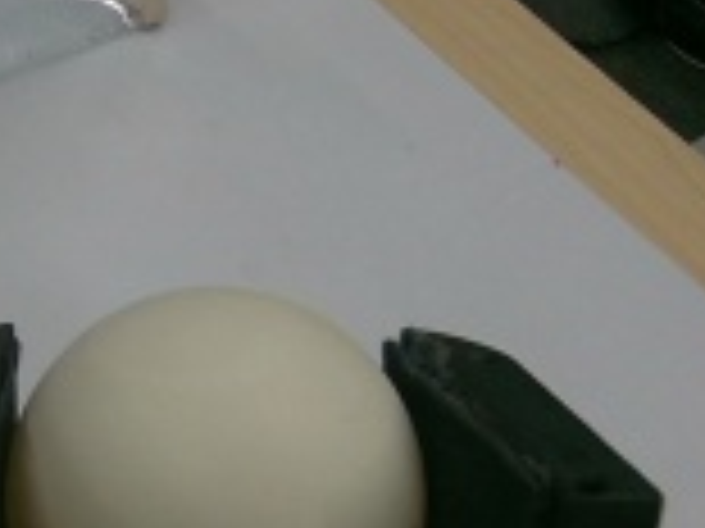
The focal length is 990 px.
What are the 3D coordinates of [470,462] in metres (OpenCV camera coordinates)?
(0.009, 0.016, 0.085)

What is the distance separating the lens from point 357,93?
383 mm

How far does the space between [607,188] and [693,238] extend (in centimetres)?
3.9

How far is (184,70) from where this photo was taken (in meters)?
0.358

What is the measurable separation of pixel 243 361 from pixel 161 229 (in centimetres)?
22.9

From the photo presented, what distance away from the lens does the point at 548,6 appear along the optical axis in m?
1.656

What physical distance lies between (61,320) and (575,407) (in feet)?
0.530

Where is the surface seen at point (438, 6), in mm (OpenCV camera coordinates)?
(35, -114, 473)

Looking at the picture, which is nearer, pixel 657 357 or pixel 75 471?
pixel 75 471

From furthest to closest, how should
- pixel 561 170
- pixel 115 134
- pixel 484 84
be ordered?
1. pixel 484 84
2. pixel 561 170
3. pixel 115 134

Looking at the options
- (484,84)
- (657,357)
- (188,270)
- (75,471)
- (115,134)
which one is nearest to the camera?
(75,471)

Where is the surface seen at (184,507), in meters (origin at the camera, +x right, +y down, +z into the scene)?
(-0.013, 0.020, 0.078)

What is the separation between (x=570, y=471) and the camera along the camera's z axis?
3.04 inches

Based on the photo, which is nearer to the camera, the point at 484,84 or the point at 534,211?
the point at 534,211

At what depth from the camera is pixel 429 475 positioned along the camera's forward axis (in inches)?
3.62

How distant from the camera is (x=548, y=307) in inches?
13.77

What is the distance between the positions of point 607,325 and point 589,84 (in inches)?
6.24

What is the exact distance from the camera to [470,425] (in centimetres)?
8.5

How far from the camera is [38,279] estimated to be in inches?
11.00

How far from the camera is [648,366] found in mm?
349

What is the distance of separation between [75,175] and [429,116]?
0.142 m

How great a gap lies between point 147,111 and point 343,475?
10.80 inches

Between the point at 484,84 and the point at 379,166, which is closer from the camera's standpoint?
the point at 379,166
